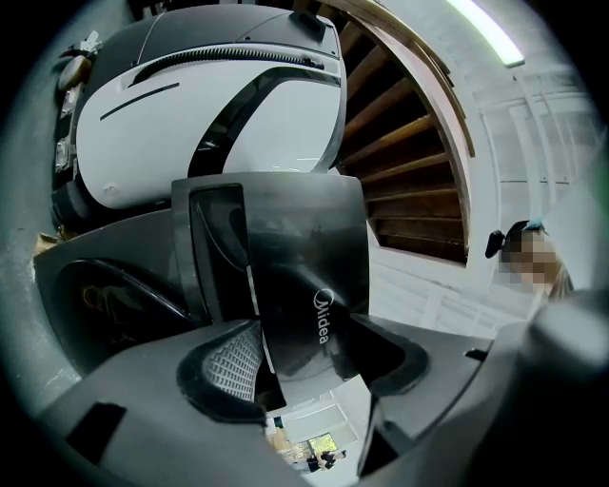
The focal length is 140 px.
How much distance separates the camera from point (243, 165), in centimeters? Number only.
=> 34.4
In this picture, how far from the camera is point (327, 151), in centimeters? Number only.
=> 39.5
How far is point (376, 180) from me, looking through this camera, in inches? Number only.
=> 57.7
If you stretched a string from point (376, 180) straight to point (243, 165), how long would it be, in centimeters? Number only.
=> 159.2
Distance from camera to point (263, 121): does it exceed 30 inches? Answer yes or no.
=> no
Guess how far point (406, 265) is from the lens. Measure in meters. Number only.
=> 1.524
